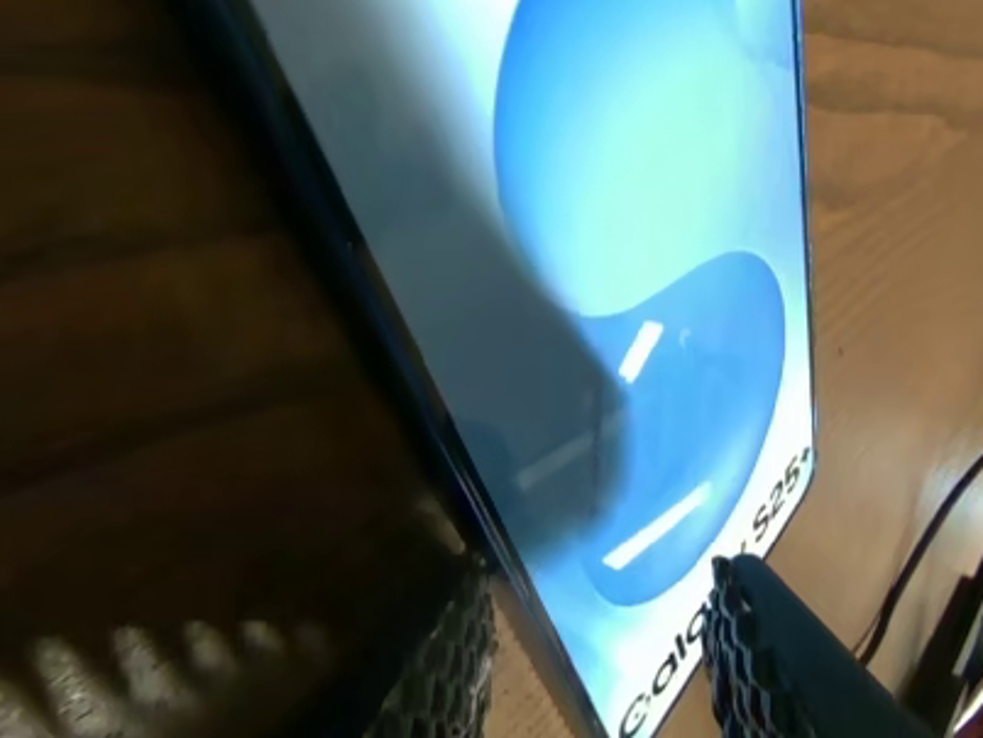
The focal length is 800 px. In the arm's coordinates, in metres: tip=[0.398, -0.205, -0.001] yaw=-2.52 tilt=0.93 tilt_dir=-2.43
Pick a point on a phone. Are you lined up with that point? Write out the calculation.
Phone: pixel (507, 45)
Going straight down, the gripper lands at: (546, 582)
Error right in the picture ~ -0.005 m
Error up in the picture ~ 0.064 m
Picture right, in the arm's axes = (cos(yaw), sin(yaw)) = (cos(-2.52), sin(-2.52)) = (-0.813, -0.582)
Picture up, in the arm's axes = (-sin(yaw), cos(yaw)) = (0.582, -0.813)
Move = error right * picture right + error up * picture up = -0.005 * (-0.813, -0.582) + 0.064 * (0.582, -0.813) = (0.041, -0.049) m
Goal = tip + move = (0.398, -0.205) + (0.041, -0.049) = (0.439, -0.254) m
Distance to move = sqrt(0.041**2 + (-0.049)**2) = 0.064 m
Lined up (within 0.02 m)? 0.064 >= 0.02, so no
